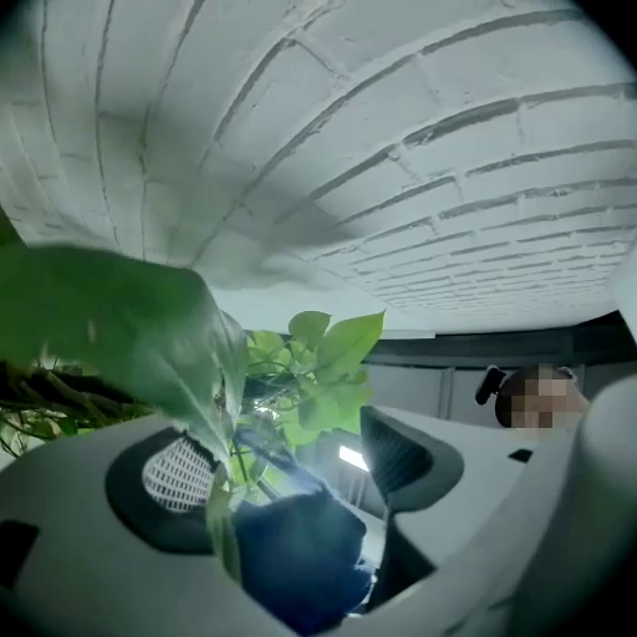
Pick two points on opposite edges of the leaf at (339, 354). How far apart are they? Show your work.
Real span: about 17.9 cm
Edge pixels: (321, 380), (367, 315)
Apparent span = sqrt((367 - 321)^2 + (380 - 315)^2) = 80 px
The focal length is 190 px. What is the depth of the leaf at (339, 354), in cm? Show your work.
Distance from the camera = focal length * real span / apparent span = 190 * 17.9 / 80 = 42.5 cm
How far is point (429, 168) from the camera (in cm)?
14.5
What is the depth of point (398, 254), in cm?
33.8
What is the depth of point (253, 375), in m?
0.55
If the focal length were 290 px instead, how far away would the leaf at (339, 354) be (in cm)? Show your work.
Distance from the camera = focal length * real span / apparent span = 290 * 17.9 / 80 = 64.9 cm
